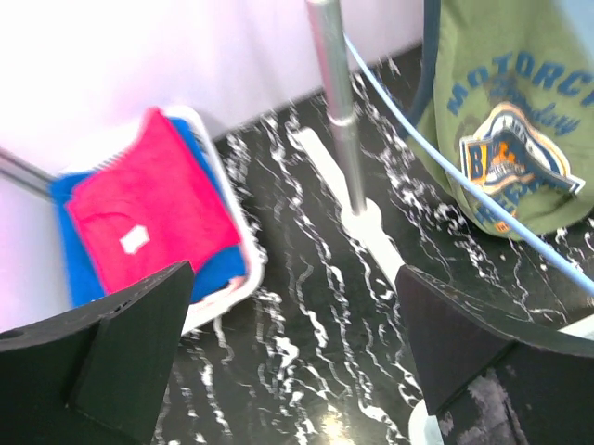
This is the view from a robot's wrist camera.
**Question:** Straight-line distance, the spot at pixel (x=160, y=22) to the table at (x=297, y=306)?
**Answer:** 43.0cm

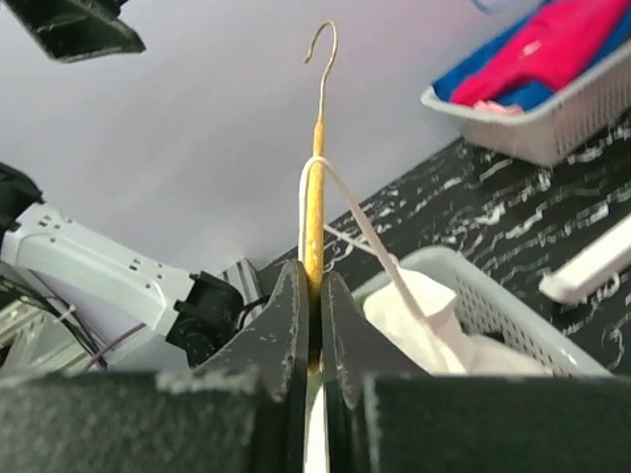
**Question:** Straight-line distance, the spot at pixel (x=547, y=114) to the spot at pixel (x=523, y=144)?
**Answer:** 7.4cm

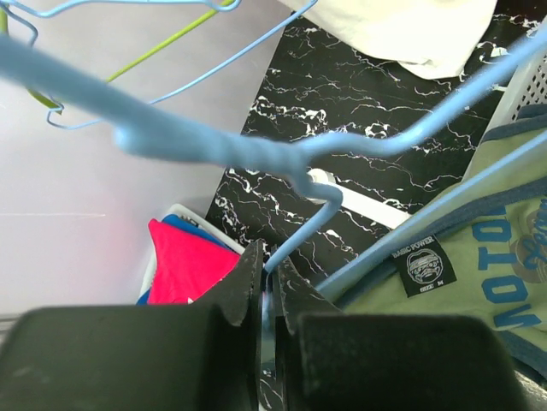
**Question:** Straight-line distance, the spot at pixel (x=77, y=252) to the spot at pixel (x=503, y=139)?
**Answer:** 70.3cm

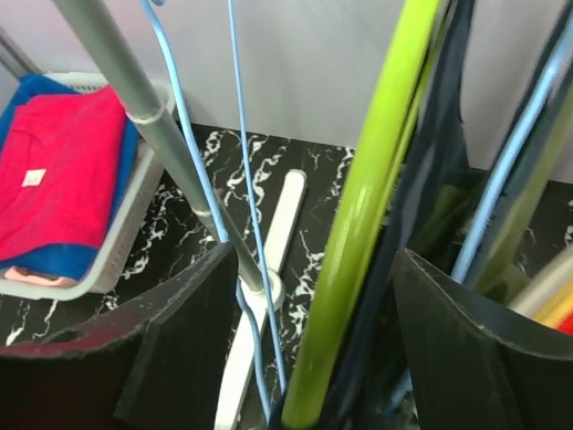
**Question:** Straight-line distance, the spot at pixel (x=81, y=107) to the spot at pixel (x=386, y=158)?
**Answer:** 61.5cm

